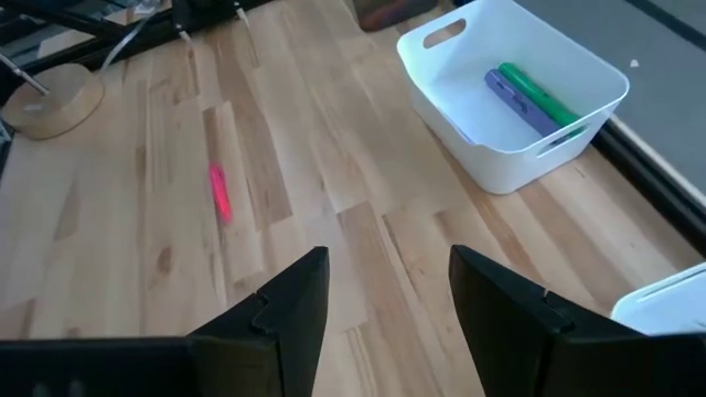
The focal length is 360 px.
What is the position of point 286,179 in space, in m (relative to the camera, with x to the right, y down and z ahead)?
(-0.087, -0.022, 0.421)

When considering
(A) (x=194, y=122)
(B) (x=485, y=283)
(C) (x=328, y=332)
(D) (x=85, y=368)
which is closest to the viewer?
(D) (x=85, y=368)

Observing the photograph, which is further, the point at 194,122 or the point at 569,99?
the point at 194,122

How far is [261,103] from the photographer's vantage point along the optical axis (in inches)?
19.67

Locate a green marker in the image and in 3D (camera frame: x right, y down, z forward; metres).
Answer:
[538,97], at (0.193, -0.108, 0.380)

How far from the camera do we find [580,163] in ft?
1.176

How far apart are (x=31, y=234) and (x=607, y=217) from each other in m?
0.662

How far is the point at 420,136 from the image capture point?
16.39 inches

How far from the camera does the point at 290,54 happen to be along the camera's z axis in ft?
1.790

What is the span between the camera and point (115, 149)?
50.8 centimetres

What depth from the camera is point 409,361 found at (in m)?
0.296

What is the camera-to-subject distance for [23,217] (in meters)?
0.469

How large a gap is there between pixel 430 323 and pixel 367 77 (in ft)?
1.079

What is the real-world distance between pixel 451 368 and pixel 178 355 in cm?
29.6

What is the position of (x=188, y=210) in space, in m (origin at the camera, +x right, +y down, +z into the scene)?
(-0.206, 0.015, 0.425)

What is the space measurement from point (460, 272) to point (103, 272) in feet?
1.463

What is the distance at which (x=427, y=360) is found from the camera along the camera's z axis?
0.965 ft

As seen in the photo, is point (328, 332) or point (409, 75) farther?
point (409, 75)
